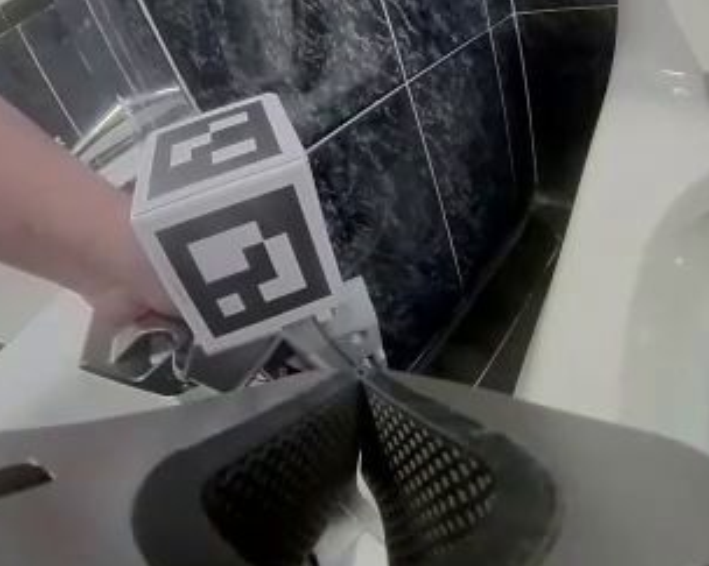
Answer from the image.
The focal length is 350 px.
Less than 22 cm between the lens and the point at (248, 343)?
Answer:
yes
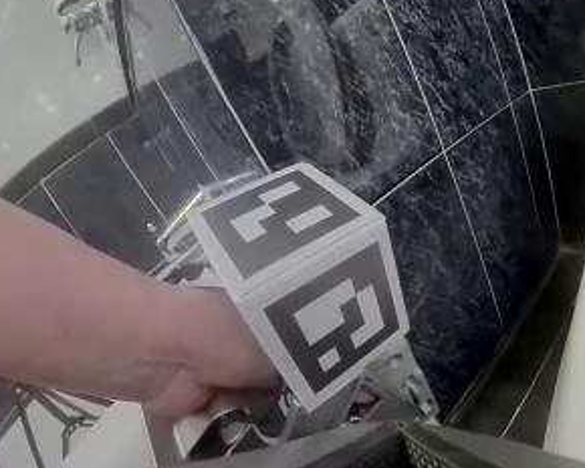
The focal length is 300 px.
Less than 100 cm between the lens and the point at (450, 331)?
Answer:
yes
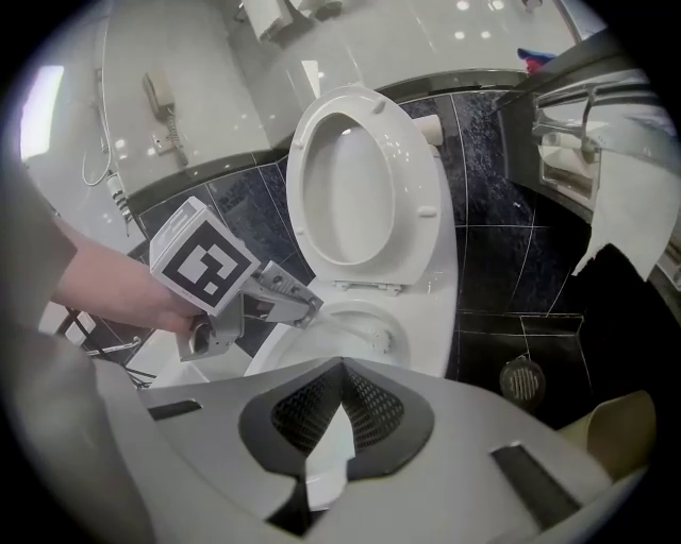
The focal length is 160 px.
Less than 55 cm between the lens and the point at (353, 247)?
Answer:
yes
